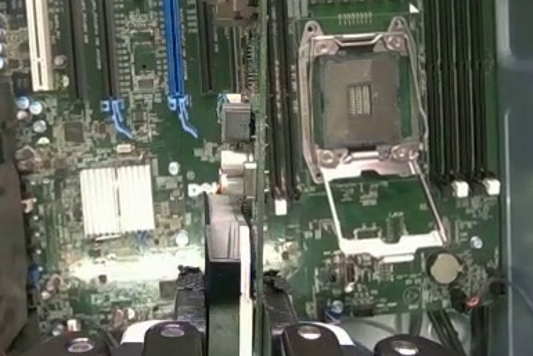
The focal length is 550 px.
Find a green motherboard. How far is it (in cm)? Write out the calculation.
Position in the image: (112, 129)
Edges: (17, 94), (493, 67)
Span in the image = √((493 - 17)² + (94 - 67)²) = 477 px
Physical span ≈ 30.4 cm
Depth = focal length × physical span / span in the image = 550 × 30.4 / 477 = 35.1 cm
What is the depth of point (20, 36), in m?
0.337
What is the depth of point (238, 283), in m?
0.133
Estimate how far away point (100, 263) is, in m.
0.349
